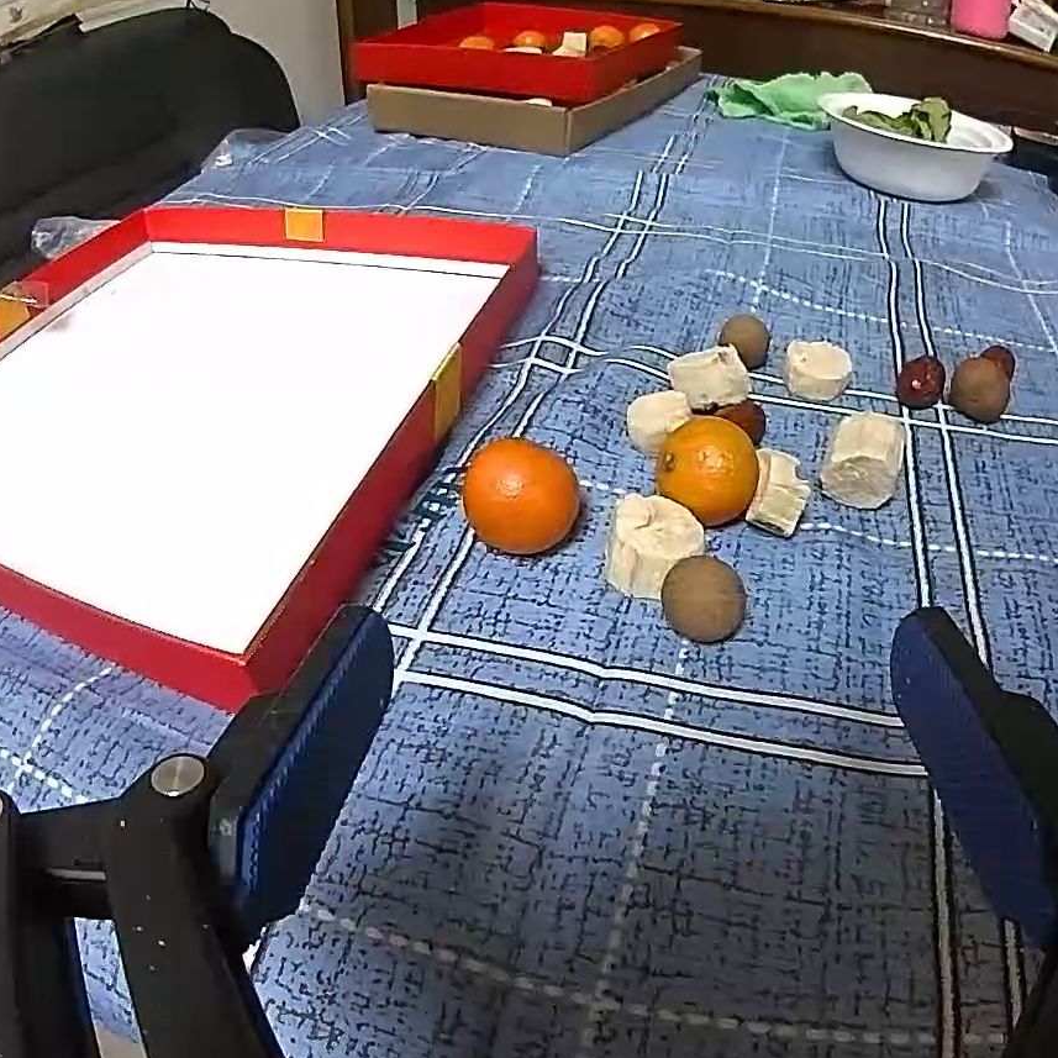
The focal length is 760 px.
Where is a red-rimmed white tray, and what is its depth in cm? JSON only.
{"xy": [168, 447], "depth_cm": 24.8}
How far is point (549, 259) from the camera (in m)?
0.395
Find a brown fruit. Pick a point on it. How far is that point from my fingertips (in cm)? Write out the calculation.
Where the fingertips would meet: at (628, 615), depth ≈ 13.1 cm
Brown fruit: at (703, 598), depth ≈ 19.4 cm
Forward = object depth − fingertip depth = 19.4 − 13.1 = 6.3 cm
Right of the fingertips ≈ 1.9 cm
Down from the fingertips ≈ 1.2 cm
Straight-line distance = √(forward² + right² + down²) = √(6.3² + 1.9² + 1.2²) = 6.7 cm
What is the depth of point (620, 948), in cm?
12.5
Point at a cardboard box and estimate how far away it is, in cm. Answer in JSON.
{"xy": [436, 112], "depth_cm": 57.7}
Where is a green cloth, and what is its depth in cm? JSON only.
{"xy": [793, 96], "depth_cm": 66.2}
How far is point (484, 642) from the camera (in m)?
0.198
